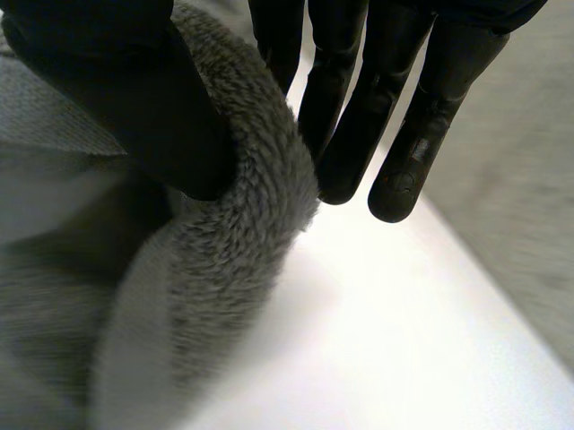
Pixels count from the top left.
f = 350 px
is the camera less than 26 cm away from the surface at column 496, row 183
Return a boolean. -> False
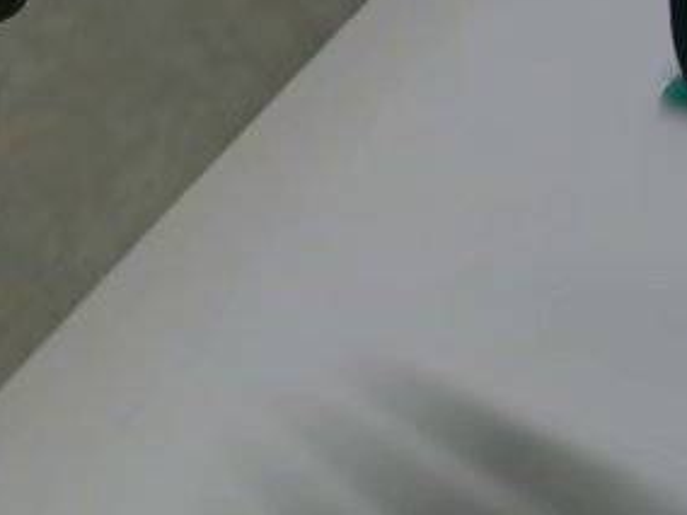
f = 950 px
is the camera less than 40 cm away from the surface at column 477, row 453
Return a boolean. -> True
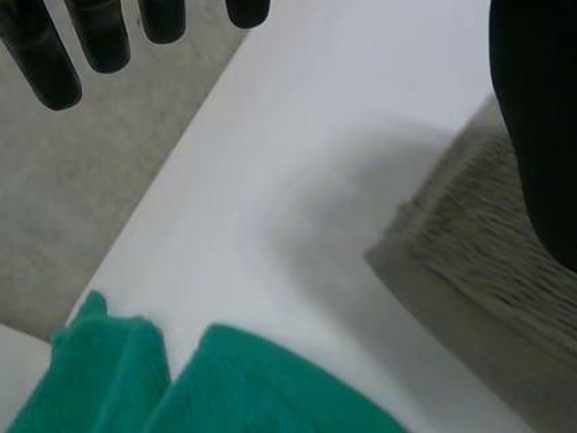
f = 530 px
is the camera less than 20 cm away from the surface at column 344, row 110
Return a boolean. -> False
